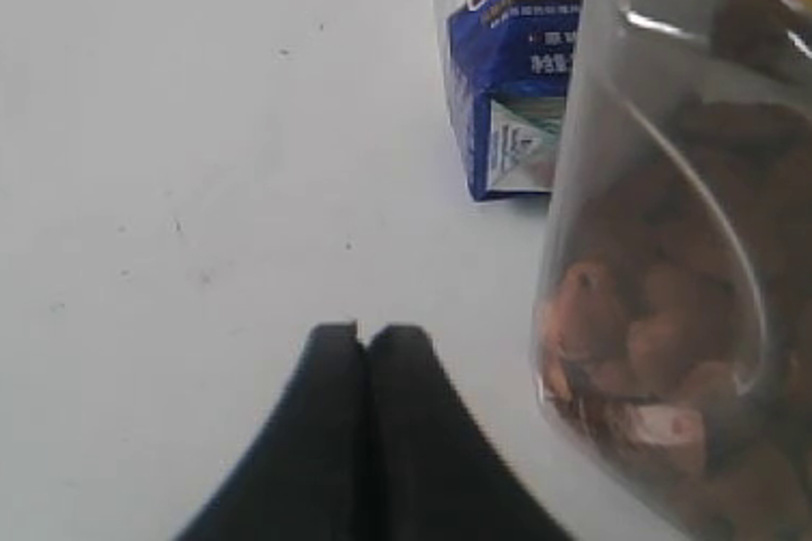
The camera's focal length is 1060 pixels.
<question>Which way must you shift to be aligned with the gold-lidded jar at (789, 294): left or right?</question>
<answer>right</answer>
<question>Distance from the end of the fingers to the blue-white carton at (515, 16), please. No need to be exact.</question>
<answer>~15 cm</answer>
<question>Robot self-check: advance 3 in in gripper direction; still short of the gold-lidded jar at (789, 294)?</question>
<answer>nope</answer>
